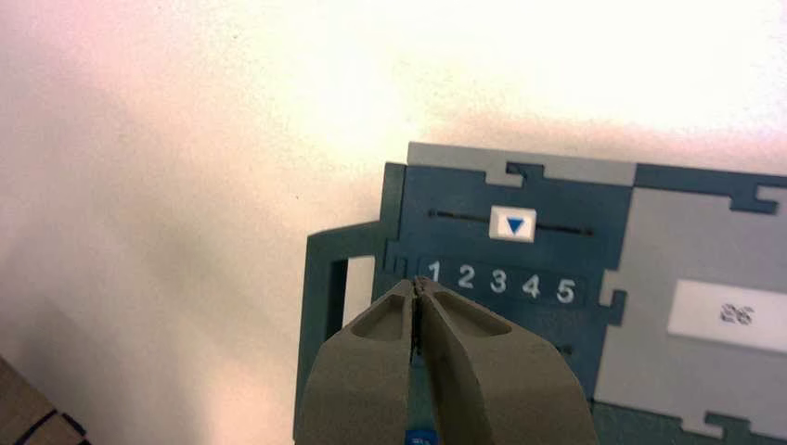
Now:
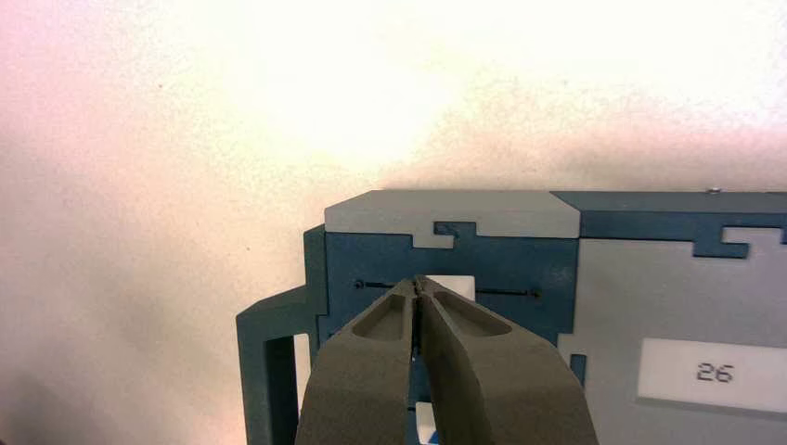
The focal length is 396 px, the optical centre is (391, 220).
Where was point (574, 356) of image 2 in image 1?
[616, 293]
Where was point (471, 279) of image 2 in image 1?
[534, 214]
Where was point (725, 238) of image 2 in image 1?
[758, 195]
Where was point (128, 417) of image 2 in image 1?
[150, 354]
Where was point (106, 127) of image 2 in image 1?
[174, 70]
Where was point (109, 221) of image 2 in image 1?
[162, 159]
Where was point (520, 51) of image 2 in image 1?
[575, 41]
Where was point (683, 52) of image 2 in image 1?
[720, 57]
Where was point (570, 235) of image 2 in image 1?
[625, 184]
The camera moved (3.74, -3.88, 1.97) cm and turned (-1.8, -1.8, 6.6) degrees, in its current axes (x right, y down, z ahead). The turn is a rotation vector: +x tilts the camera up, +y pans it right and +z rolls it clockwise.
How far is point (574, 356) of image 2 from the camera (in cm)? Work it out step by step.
Match in image 1: (616, 293)
Lens distortion: small
Corrected for the turn = (616, 293) rotated by (1.8, 1.8, -6.6) degrees = (638, 254)
Shift in y = 254 - 356 = -102 px
Pixels from centre = 254 - 220 = 34 px
Depth = (focal length * move down - pixels from centre * move ahead) / shift = (396 * (-3.88) - 34 * 1.97) / (-102) = (-1536.48 - 66.98) / (-102) = -1603.46 / (-102) = 15.7 cm
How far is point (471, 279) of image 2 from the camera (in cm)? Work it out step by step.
Match in image 1: (534, 214)
Lens distortion: small
Corrected for the turn = (534, 214) rotated by (1.8, 1.8, -6.6) degrees = (546, 184)
Shift in y = 184 - 279 = -95 px
Pixels from centre = 184 - 220 = -36 px
Depth = (focal length * move down - pixels from centre * move ahead) / shift = (396 * (-3.88) - (-36) * 1.97) / (-95) = (-1536.48 - (-70.92)) / (-95) = -1465.56 / (-95) = 15.4 cm
